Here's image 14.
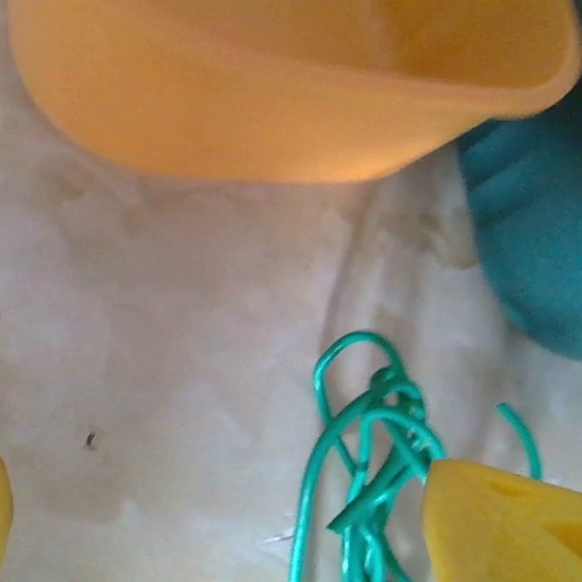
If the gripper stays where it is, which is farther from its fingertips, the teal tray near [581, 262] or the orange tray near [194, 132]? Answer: the teal tray
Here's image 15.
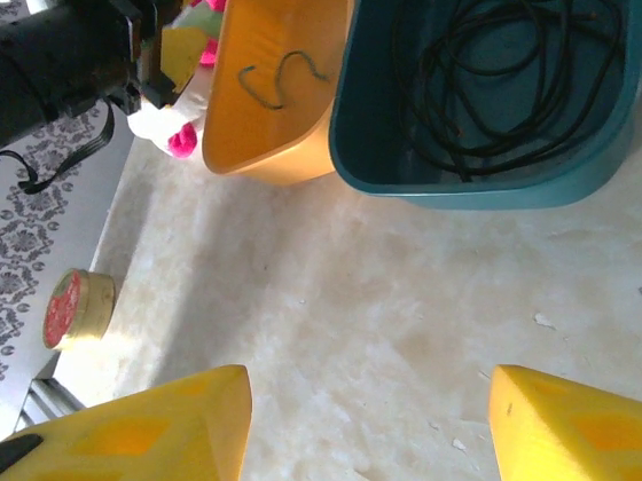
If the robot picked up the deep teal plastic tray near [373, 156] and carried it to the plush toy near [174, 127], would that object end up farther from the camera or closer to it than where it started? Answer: farther
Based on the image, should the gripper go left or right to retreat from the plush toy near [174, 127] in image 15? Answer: right
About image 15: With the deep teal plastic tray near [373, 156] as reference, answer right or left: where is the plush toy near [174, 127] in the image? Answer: left
